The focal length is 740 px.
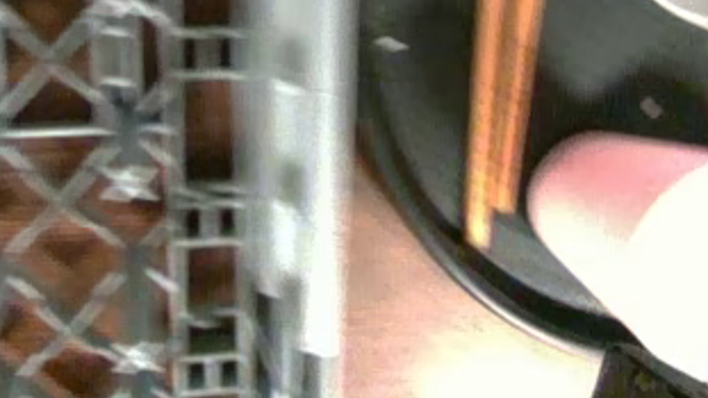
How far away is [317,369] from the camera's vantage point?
0.749 ft

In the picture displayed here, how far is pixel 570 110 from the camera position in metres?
0.334

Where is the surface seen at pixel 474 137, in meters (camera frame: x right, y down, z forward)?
(0.050, -0.027, 0.323)

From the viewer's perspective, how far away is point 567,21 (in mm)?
321

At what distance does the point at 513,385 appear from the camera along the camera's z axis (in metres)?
0.379

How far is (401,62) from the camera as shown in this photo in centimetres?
30.5

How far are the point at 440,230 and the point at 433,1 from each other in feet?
0.314

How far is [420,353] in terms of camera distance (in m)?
0.359

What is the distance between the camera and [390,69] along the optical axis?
0.305m

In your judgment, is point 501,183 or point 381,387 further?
point 381,387

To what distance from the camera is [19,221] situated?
0.285 meters

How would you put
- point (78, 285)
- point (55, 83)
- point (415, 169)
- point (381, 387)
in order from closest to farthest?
point (55, 83), point (78, 285), point (415, 169), point (381, 387)

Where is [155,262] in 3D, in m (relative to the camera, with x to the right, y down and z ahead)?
(-0.081, 0.026, 0.296)

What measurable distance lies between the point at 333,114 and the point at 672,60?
0.203 metres

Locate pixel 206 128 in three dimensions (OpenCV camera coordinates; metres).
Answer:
(-0.060, -0.028, 0.291)

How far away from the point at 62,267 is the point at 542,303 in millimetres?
215

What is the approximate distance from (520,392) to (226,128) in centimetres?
19.7

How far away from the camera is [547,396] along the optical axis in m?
0.387

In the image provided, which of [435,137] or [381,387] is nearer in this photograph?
[435,137]

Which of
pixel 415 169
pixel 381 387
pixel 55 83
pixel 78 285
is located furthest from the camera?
pixel 381 387

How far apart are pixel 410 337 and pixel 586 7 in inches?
6.46

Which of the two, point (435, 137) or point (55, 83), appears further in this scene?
point (435, 137)

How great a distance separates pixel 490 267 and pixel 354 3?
0.439 ft
